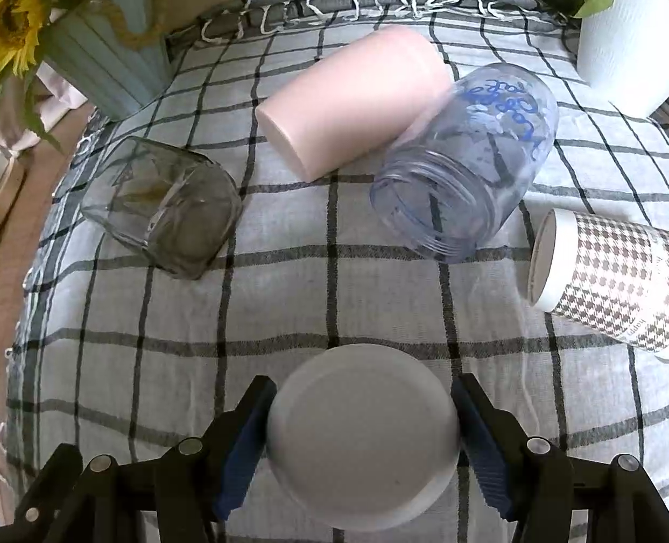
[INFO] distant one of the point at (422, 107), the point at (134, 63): The point at (134, 63).
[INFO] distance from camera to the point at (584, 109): 21.7 cm.
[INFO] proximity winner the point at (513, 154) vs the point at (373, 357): The point at (373, 357).
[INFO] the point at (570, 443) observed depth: 11.7 cm.
